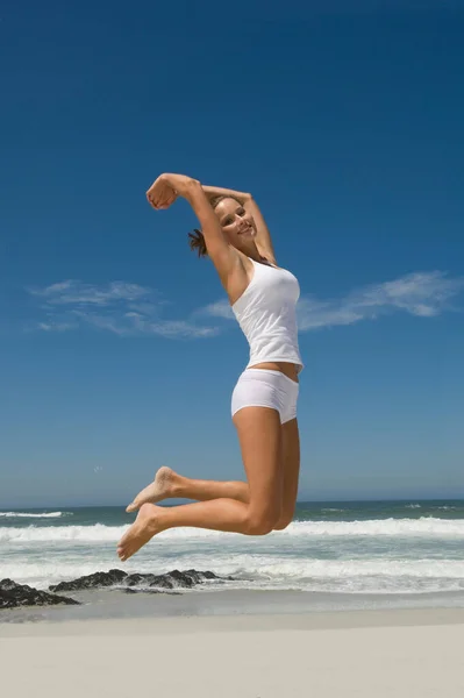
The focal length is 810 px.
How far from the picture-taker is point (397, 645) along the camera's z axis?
7.27 meters

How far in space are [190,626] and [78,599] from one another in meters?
2.97

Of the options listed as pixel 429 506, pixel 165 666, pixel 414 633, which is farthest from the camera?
pixel 429 506

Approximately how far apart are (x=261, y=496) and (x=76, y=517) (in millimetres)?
39736

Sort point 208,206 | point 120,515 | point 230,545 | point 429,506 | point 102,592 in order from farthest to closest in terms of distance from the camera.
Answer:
point 429,506 > point 120,515 > point 230,545 > point 102,592 > point 208,206

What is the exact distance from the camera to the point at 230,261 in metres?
3.70

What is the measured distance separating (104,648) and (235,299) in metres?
4.92

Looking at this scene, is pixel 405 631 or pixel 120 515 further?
pixel 120 515

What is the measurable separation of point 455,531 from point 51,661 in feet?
65.2

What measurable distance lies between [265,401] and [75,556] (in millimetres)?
15555

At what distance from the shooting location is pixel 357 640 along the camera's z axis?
7578 millimetres

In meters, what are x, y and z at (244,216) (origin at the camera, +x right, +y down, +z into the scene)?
(0.06, -0.65, 3.99)

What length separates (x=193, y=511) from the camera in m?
3.52

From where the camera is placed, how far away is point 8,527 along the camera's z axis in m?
30.3

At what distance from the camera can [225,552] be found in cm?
1770

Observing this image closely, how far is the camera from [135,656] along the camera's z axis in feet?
23.1

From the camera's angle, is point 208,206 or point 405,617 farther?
point 405,617

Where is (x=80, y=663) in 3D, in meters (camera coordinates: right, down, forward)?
(-1.26, 2.62, 6.73)

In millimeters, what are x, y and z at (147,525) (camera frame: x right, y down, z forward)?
(-383, 794, 3637)

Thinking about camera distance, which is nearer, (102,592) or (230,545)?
(102,592)

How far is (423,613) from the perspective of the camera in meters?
9.34

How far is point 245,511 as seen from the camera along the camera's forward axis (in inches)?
135

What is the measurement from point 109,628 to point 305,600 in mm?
2949
